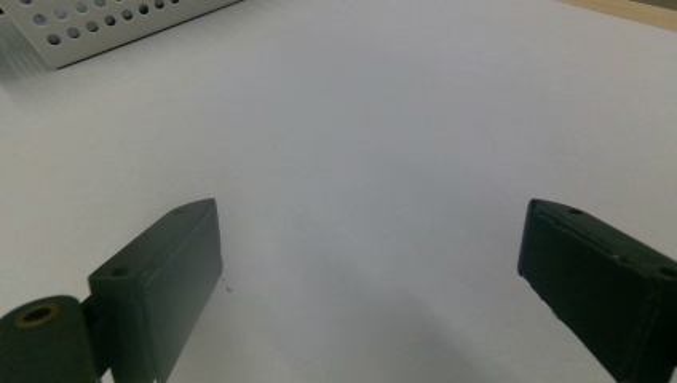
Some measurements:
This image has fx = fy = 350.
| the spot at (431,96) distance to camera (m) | 0.236 |
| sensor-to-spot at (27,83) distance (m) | 0.282 |
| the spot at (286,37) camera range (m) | 0.305 |
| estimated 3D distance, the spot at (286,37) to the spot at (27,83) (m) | 0.215 |
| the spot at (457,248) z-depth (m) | 0.161 |
